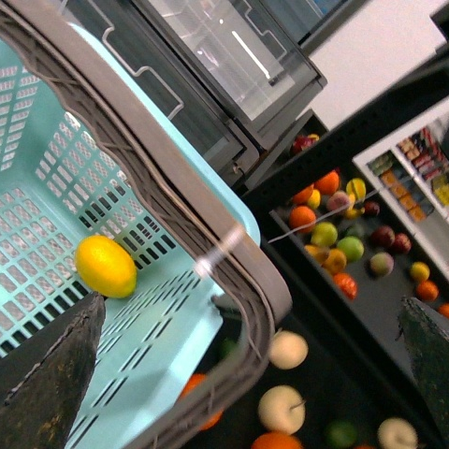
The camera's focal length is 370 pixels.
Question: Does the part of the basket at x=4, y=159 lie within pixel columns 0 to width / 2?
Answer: yes

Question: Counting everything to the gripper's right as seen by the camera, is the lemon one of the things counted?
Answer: no

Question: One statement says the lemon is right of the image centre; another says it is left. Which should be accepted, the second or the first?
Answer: the second

